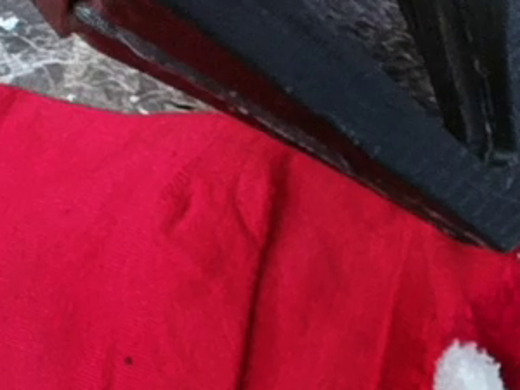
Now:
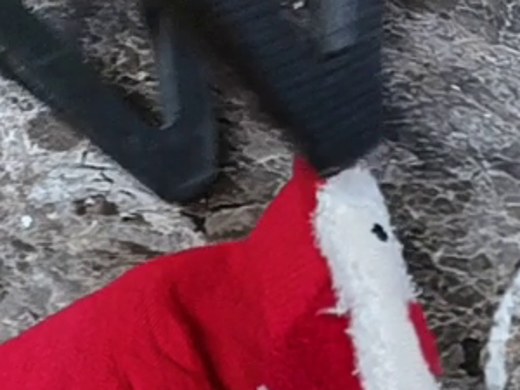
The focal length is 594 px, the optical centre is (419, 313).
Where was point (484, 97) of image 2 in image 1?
hidden
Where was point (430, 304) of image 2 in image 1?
hidden
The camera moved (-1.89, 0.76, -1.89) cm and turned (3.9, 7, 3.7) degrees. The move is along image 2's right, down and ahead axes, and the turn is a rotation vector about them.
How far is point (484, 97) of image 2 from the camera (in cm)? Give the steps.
In image 1: hidden, so can't triangulate
Depth ~ 15.3 cm
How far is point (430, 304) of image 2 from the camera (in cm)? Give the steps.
In image 1: hidden, so can't triangulate
Depth ~ 13.1 cm
